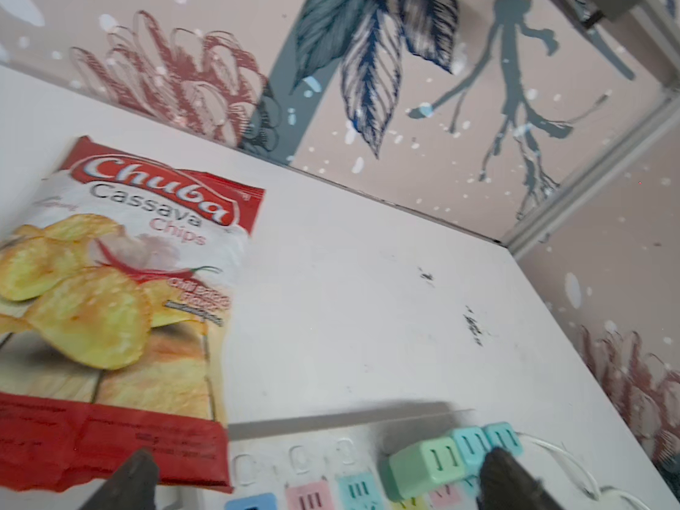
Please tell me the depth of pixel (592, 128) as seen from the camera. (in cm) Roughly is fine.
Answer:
About 78 cm
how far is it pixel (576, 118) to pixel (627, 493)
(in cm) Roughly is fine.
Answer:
About 54 cm
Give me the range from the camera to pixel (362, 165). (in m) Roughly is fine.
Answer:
About 0.68 m
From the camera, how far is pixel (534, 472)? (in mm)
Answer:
About 480 mm
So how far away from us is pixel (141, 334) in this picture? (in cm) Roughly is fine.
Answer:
About 25 cm
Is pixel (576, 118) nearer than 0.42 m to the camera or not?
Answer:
No
